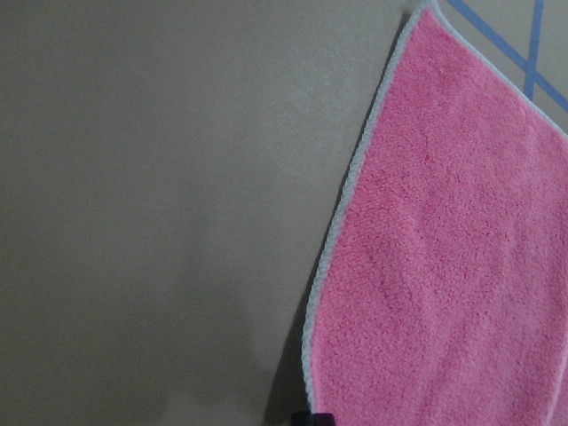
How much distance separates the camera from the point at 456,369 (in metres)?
0.207

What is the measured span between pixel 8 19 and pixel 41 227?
2.83 inches

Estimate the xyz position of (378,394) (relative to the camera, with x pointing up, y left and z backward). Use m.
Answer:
(-0.080, -0.042, -0.183)

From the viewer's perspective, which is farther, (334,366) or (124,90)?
(334,366)

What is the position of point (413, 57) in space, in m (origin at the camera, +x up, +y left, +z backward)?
(0.088, -0.072, -0.230)

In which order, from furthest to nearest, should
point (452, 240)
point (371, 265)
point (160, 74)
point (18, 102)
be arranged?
point (452, 240), point (371, 265), point (160, 74), point (18, 102)

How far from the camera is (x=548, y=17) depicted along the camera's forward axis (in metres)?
0.312

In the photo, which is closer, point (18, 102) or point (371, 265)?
point (18, 102)

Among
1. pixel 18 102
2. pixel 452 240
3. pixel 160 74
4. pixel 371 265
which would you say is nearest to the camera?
pixel 18 102

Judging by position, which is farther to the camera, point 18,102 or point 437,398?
point 437,398

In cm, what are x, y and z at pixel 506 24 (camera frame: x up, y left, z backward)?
(13.2, -15.4, -28.3)

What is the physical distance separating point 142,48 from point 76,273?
88 mm

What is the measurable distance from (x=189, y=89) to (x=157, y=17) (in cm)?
3.1

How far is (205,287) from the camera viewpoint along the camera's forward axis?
6.27 inches

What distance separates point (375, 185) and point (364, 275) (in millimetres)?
45

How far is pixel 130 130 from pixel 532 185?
0.793 feet

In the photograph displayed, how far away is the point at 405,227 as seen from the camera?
8.07 inches

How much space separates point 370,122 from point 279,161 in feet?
0.189

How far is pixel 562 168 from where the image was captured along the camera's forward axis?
0.283 meters

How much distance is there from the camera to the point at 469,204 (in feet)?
0.755

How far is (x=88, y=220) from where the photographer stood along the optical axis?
143mm

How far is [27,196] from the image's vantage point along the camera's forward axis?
135mm

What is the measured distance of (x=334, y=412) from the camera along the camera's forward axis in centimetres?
17.3
